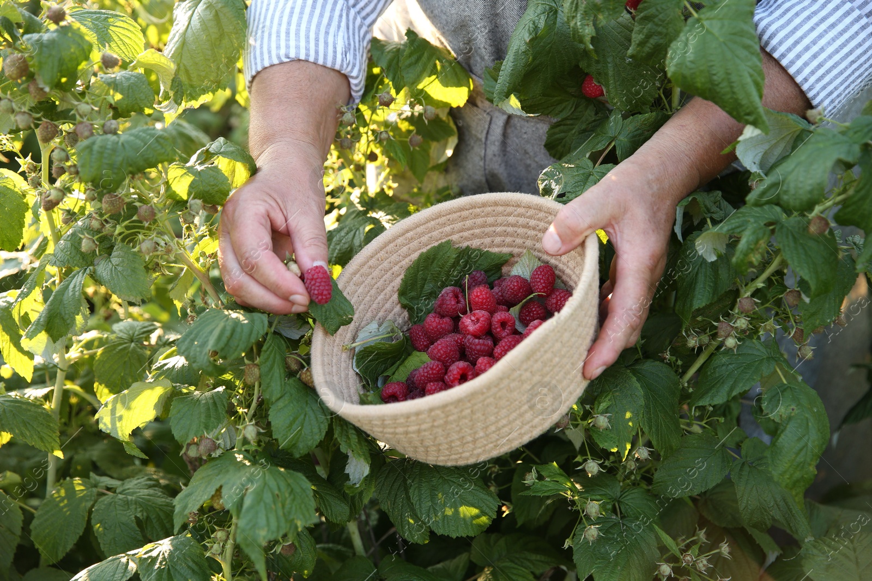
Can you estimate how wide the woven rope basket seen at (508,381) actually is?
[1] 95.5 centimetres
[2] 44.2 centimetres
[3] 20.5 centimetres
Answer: [3]
